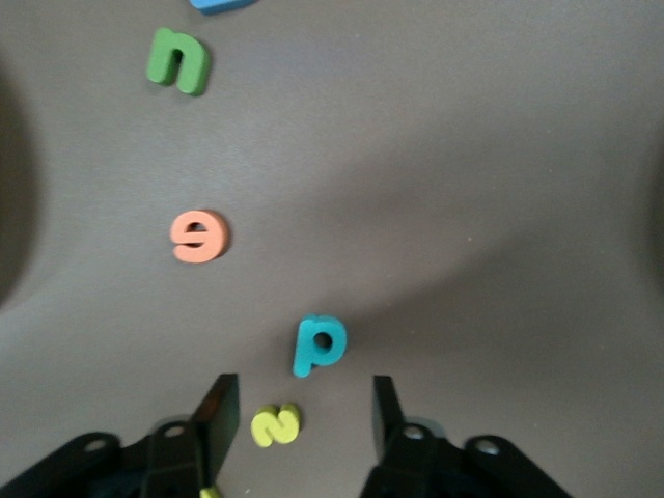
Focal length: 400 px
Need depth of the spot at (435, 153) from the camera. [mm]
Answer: Its depth is about 193mm.
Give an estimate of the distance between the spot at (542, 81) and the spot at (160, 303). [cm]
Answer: About 21.8cm.
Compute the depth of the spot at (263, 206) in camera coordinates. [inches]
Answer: Estimated at 7.8in.
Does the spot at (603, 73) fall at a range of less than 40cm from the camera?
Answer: yep
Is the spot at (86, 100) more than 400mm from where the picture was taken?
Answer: nope
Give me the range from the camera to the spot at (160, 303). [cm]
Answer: Its depth is about 20.8cm.
